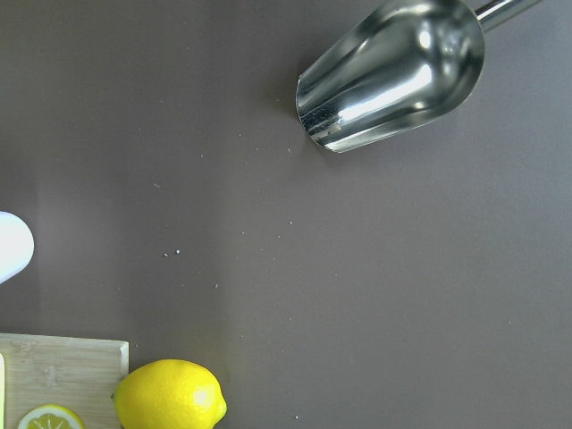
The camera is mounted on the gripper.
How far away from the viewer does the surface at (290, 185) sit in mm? 361 mm
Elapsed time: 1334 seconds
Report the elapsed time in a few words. 1334 seconds
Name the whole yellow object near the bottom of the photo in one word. Lemon
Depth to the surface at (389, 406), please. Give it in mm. 382 mm
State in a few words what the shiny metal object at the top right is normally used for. Scooping dry goods or ice
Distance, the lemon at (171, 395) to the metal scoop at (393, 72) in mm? 308 mm
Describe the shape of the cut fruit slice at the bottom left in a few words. Round, partly cut off
